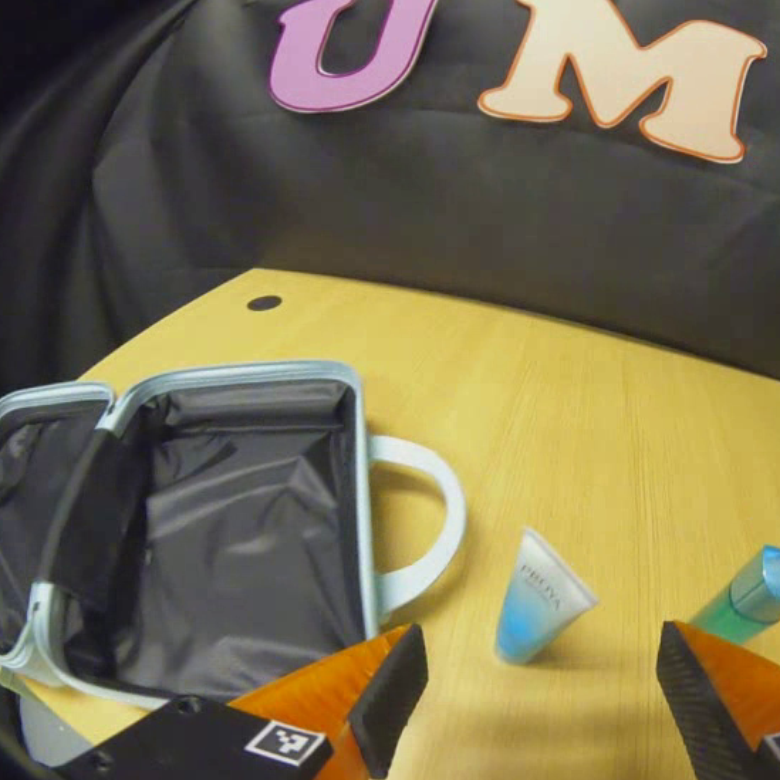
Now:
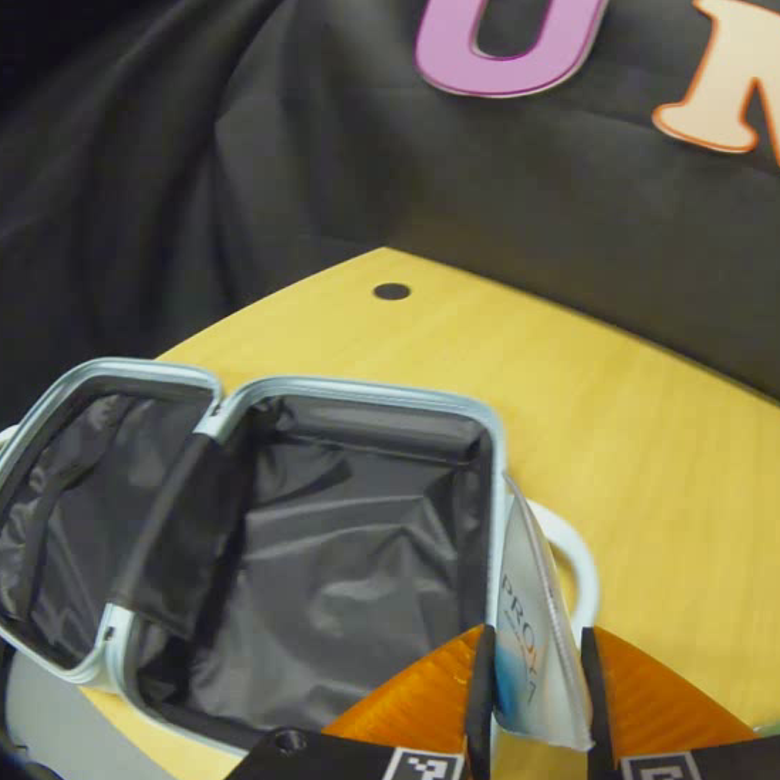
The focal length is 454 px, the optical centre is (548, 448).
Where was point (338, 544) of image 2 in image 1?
[230, 511]
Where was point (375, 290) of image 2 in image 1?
[249, 304]
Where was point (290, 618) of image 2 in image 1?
[194, 584]
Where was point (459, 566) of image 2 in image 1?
[338, 510]
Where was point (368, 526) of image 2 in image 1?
[255, 490]
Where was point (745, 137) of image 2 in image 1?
[561, 106]
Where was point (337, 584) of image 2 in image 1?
[232, 547]
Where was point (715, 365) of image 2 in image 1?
[573, 320]
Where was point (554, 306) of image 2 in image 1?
[414, 292]
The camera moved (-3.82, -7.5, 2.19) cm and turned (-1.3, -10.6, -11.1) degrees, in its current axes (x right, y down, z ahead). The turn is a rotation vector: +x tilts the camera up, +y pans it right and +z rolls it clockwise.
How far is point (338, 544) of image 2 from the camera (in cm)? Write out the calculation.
In image 1: (230, 511)
Lens distortion: too large to triangulate
Estimated depth ≈ 30.4 cm
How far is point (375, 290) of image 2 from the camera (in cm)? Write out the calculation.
In image 1: (249, 304)
Lens distortion: too large to triangulate
Estimated depth ≈ 59.3 cm
